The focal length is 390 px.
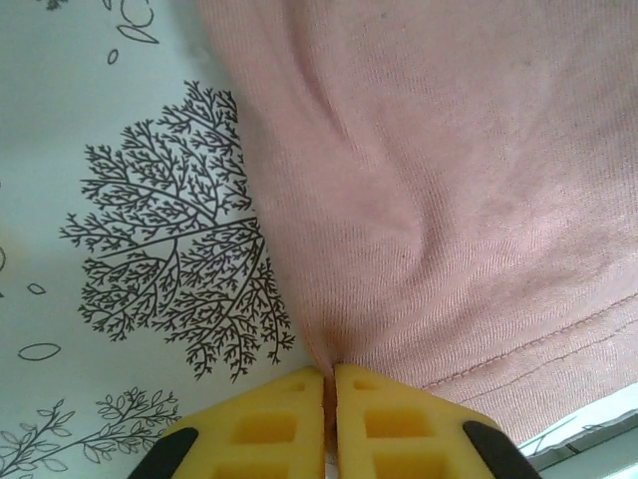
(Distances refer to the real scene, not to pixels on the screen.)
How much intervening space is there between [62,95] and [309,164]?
0.05 metres

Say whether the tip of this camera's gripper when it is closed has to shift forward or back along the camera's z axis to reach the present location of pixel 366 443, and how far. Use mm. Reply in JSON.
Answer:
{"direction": "back", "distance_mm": 35}

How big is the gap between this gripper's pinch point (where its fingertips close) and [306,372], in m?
0.01

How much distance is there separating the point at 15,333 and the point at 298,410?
0.06 metres

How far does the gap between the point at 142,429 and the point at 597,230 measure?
12.3 centimetres

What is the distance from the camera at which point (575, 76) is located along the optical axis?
91 mm

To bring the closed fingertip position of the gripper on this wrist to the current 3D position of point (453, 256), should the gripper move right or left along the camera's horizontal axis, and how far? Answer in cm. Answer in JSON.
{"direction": "right", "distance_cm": 2.9}

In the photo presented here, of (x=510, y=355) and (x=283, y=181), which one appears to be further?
(x=510, y=355)

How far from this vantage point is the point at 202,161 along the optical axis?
0.265ft

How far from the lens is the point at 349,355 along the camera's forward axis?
9.3 cm

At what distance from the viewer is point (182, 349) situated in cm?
8.8

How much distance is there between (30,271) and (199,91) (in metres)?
0.05

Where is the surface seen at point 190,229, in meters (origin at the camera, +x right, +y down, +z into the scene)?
(-0.028, -0.002, 0.083)

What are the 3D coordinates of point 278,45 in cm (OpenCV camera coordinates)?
(-0.9, -4.0, 7.8)

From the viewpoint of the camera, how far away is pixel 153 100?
0.08 meters

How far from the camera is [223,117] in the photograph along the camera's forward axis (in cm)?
8.0

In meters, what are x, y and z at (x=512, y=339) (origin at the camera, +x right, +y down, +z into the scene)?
(0.050, 0.026, 0.102)

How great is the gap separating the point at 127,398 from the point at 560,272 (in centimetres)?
11.1

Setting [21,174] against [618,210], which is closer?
[21,174]

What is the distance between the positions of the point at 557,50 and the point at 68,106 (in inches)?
4.19

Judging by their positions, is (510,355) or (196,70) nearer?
(196,70)

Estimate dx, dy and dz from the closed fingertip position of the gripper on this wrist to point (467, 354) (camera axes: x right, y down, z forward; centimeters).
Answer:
(3.5, -0.5, 0.6)

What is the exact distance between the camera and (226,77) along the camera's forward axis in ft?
0.26

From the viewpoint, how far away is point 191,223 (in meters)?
0.08

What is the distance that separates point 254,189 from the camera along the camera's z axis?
8.3cm
